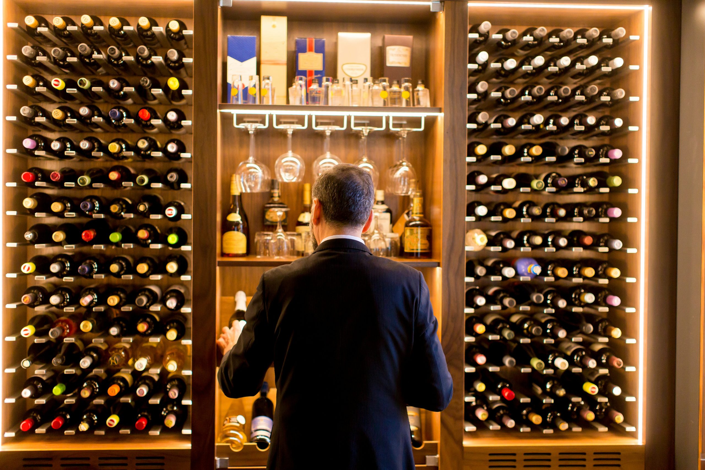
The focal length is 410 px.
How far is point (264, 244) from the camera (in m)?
2.396
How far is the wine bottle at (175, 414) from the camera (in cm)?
221.1
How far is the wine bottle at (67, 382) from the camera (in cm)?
222.5
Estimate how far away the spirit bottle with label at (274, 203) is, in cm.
244.5
